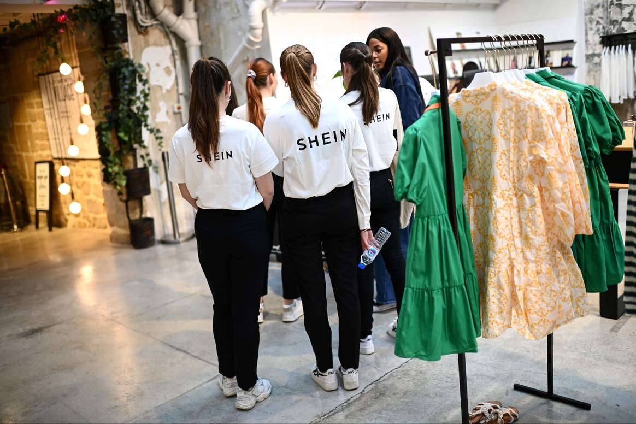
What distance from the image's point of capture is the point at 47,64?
8164 mm

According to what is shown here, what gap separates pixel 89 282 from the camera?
5.48 m

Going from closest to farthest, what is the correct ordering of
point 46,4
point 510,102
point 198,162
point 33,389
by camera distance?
point 510,102 < point 198,162 < point 33,389 < point 46,4

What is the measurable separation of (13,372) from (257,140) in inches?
92.5

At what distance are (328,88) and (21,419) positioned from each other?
4495mm

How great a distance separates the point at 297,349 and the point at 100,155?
4059mm

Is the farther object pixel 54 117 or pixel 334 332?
pixel 54 117

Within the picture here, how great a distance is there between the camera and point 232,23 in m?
6.40

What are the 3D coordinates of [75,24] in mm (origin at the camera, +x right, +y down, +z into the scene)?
(-2793, -2163, 6711)

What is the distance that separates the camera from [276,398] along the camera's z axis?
9.77 ft

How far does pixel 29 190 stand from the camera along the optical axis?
9.23 metres

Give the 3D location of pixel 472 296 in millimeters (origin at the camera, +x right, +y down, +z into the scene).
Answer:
(579, 317, 2176)

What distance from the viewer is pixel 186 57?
22.9ft

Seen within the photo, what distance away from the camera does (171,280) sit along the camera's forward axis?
5285mm

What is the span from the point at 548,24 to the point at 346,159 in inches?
322

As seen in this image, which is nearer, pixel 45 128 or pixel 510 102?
pixel 510 102

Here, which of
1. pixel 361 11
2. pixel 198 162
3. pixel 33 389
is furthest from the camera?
pixel 361 11

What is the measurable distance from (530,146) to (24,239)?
745 centimetres

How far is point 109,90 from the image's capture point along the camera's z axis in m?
6.56

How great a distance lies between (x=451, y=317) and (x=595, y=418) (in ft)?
3.01

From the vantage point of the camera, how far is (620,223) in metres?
5.20

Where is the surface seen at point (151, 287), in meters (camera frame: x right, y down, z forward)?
(-1.47, 0.66, 5.15)

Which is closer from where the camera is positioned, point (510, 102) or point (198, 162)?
point (510, 102)
